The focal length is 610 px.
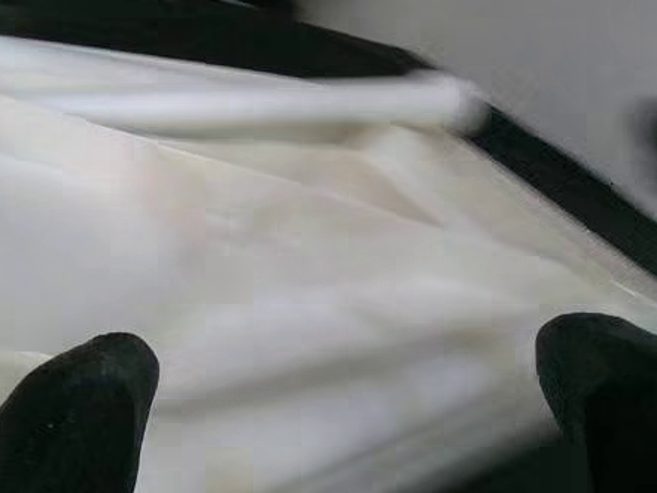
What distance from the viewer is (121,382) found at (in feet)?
0.270

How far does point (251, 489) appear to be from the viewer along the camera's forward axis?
0.176 metres

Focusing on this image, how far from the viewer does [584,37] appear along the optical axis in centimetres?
80.9

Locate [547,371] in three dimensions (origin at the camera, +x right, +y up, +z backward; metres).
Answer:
(0.036, -0.021, -0.100)

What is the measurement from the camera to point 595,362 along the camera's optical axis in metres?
0.086

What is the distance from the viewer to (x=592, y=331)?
0.092 meters

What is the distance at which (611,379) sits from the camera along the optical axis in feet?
0.264

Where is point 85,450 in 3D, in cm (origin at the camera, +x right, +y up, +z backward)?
(-2.8, -2.4, -6.9)

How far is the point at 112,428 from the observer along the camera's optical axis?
7.6 centimetres

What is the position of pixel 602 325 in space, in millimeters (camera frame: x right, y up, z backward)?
(42, -12, -93)

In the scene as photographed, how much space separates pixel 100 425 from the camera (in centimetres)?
7.3

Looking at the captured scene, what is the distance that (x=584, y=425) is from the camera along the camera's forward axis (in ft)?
0.279
